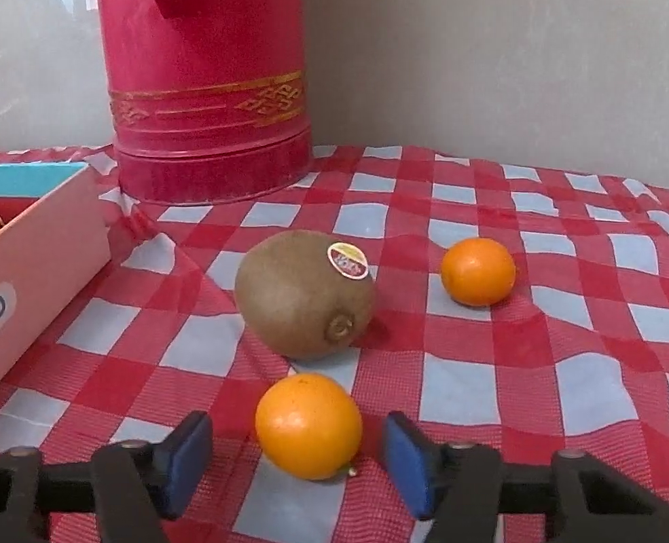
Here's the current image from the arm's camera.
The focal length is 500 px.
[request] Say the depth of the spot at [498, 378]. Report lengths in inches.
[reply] 7.8in
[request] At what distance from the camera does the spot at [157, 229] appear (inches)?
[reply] 11.7in
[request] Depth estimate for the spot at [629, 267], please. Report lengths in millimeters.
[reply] 265mm
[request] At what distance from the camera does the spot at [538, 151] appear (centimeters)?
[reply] 42.2cm
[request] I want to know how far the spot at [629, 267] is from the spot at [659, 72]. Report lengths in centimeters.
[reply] 22.8cm
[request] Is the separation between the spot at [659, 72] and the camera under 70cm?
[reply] yes
